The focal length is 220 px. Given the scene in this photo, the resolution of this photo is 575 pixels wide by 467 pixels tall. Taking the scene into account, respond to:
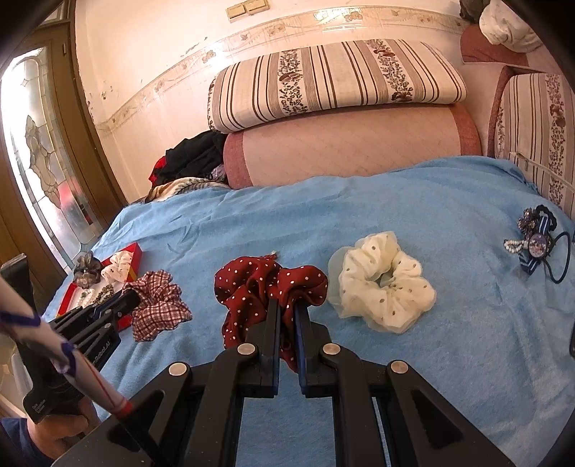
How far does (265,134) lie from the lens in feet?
1.837

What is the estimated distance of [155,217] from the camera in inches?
23.96

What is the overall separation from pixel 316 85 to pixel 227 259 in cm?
46.2

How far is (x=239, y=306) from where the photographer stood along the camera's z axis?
0.117m

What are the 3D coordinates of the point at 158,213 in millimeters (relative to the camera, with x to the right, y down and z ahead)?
(-399, -111, 619)

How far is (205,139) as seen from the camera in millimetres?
734

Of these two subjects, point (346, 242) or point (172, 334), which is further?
point (346, 242)

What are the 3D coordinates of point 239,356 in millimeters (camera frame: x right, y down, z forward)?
(-15, 37, 68)

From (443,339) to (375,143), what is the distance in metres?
0.493

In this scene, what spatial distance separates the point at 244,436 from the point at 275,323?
13.8 cm

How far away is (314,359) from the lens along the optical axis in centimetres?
6.9

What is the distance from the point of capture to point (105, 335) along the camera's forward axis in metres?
0.120

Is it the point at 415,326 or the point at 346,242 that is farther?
the point at 346,242

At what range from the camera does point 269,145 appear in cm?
56.5

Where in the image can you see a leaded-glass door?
(47, 151)

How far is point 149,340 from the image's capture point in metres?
0.180

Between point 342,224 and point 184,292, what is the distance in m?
0.270

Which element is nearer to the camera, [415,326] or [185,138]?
[415,326]
